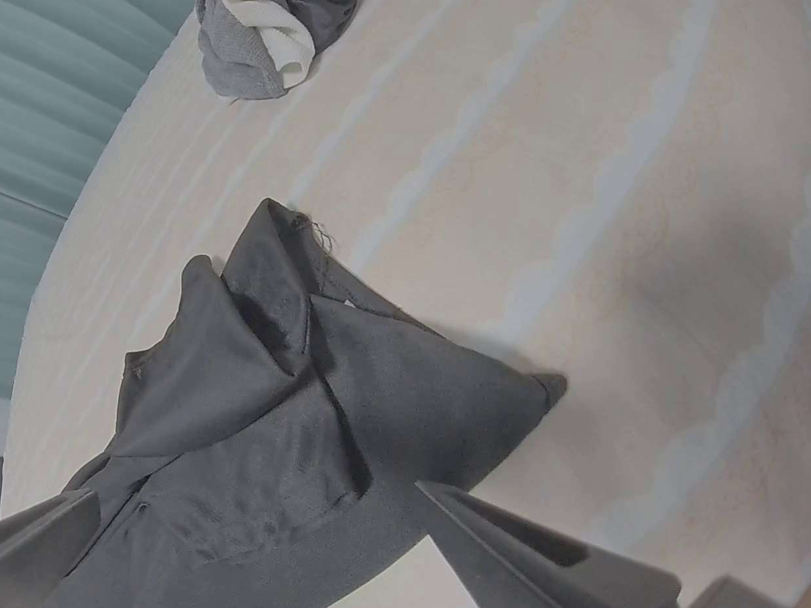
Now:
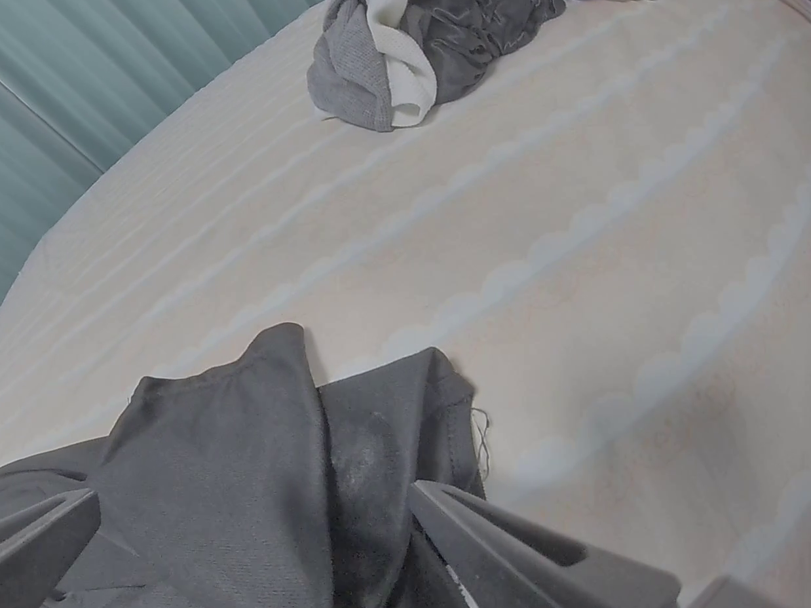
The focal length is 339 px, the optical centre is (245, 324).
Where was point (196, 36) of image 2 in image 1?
[107, 61]
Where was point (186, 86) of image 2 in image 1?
[116, 112]
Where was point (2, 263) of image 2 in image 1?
[4, 335]
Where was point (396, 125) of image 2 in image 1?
[288, 86]
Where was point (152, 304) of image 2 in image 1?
[134, 324]
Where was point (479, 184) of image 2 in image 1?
[367, 114]
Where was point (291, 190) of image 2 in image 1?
[217, 181]
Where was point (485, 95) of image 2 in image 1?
[358, 26]
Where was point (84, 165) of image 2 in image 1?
[47, 218]
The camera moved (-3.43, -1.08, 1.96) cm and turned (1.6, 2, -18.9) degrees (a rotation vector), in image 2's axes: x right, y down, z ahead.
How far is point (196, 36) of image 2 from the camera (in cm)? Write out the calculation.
Same point in image 1: (107, 61)
Lens distortion: too large to triangulate
Estimated depth ≈ 111.5 cm
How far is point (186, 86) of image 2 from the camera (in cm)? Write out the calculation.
Same point in image 1: (116, 112)
Lens distortion: too large to triangulate
Estimated depth ≈ 126.7 cm
